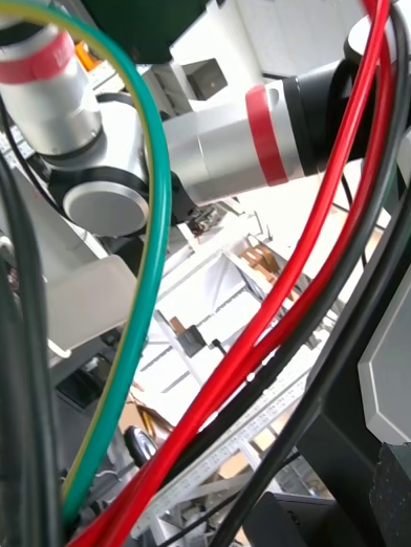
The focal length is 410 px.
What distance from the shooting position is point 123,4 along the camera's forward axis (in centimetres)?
13.3

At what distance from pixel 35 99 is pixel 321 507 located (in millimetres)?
333

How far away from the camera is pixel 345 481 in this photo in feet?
0.63

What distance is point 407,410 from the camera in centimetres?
16.4

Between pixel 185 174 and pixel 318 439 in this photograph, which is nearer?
pixel 318 439

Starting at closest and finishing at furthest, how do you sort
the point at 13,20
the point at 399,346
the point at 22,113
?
the point at 399,346, the point at 13,20, the point at 22,113

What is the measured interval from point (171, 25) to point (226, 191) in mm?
258

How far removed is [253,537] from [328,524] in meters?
0.04

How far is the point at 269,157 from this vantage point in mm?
369

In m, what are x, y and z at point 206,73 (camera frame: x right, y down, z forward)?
(0.003, -1.187, 2.428)

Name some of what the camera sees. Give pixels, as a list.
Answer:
- harness wires (287, 326)

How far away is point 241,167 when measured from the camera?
0.38 meters

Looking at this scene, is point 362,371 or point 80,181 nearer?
point 362,371

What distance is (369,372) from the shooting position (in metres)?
0.18

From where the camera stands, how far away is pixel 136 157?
38.3 cm

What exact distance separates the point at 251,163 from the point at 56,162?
0.18 metres

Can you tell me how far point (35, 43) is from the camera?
0.28 metres

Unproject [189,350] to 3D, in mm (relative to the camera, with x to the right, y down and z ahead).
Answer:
(-108, 512, 2734)
